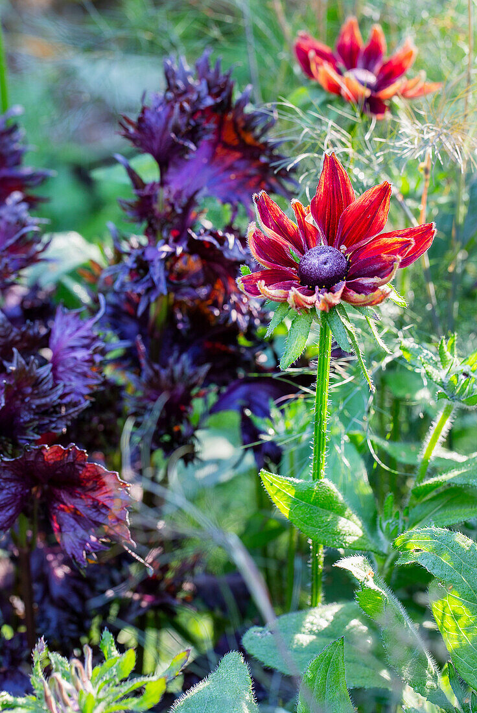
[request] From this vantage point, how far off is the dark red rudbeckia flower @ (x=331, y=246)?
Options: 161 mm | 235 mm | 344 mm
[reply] 344 mm
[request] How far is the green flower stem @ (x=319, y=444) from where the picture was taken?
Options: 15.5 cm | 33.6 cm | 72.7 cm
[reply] 33.6 cm
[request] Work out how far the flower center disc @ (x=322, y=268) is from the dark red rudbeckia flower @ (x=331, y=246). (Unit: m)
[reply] 0.024 m
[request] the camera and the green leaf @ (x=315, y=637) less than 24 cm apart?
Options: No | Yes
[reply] No
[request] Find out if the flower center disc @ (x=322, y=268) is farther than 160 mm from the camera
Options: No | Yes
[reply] Yes
